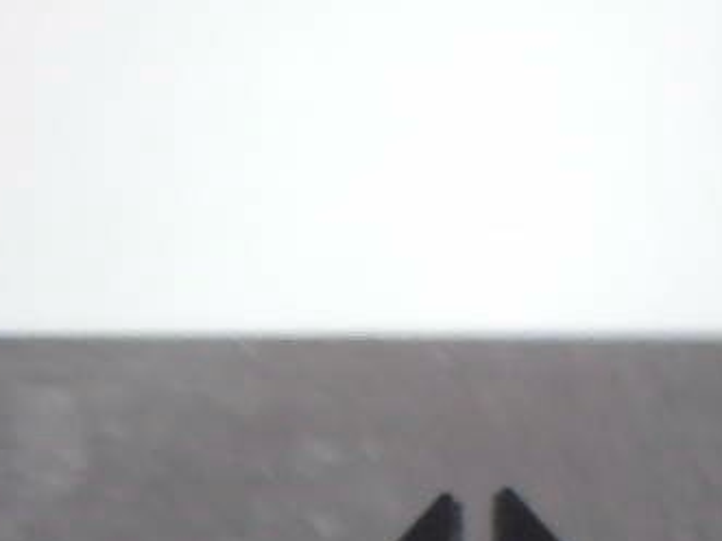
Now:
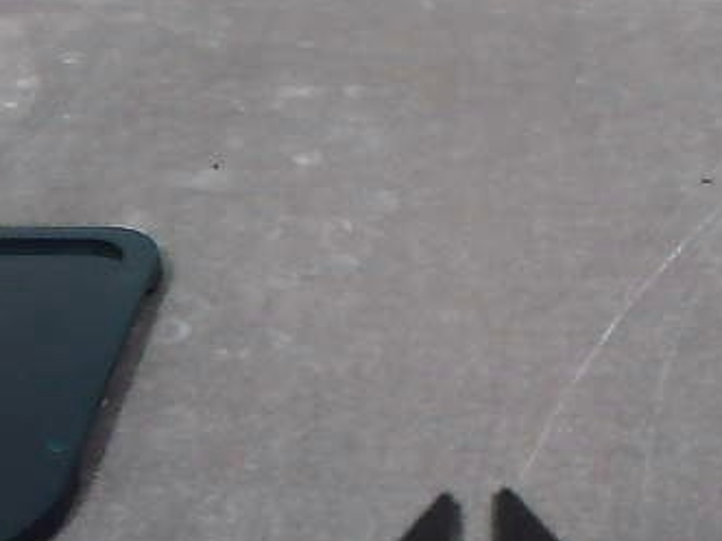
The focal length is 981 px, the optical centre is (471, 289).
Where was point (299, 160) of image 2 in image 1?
[321, 528]
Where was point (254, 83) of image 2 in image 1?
[280, 448]
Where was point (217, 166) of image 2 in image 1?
[245, 539]
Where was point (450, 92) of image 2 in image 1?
[459, 448]
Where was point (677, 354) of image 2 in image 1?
out of view
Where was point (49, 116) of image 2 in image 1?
[93, 493]
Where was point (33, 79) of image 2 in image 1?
[80, 454]
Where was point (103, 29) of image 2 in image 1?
[146, 398]
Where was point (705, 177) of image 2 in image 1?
[697, 531]
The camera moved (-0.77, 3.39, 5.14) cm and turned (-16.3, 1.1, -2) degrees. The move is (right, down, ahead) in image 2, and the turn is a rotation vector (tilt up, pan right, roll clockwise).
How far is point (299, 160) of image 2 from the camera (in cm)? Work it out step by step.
Match in image 1: (321, 528)
Lens distortion: small
With the camera's turn undone = (321, 528) rotated by (16.3, -1.1, 2) degrees = (303, 239)
Disparity in y = 239 - 160 = 79 px
Pixels from centre = 239 - 289 = -50 px
Depth = (focal length * move down - pixels from centre * move ahead) / disparity = (981 * 3.39 - (-50) * 5.14) / 79 = (3325.59 - (-257)) / 79 = 3582.59 / 79 = 45.3 cm
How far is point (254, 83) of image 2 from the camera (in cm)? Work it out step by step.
Match in image 1: (280, 448)
Lens distortion: small
With the camera's turn undone = (280, 448) rotated by (16.3, -1.1, 2) degrees = (261, 160)
Disparity in y = 160 - 83 = 77 px
Pixels from centre = 160 - 289 = -129 px
Depth = (focal length * move down - pixels from centre * move ahead) / disparity = (981 * 3.39 - (-129) * 5.14) / 77 = (3325.59 - (-663.06)) / 77 = 3988.65 / 77 = 51.8 cm
